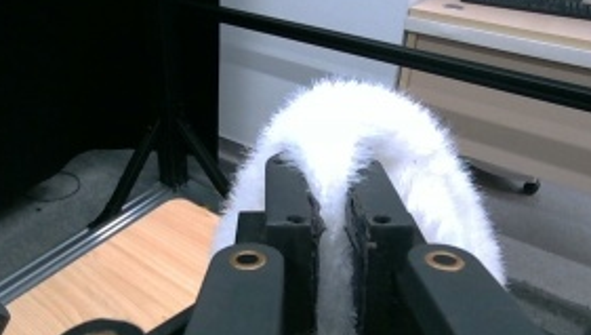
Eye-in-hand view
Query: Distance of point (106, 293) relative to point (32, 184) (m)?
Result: Estimated: 1.21m.
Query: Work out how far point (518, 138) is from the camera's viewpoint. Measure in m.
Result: The depth is 1.34m.
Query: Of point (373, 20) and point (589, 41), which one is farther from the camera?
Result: Farther: point (373, 20)
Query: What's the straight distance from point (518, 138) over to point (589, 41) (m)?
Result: About 0.32m, straight-line.
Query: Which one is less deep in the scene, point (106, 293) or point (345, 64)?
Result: Point (106, 293), it seems.
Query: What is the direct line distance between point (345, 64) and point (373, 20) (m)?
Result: Best guess: 0.17m.
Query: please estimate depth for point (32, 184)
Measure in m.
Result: 1.55m from the camera.
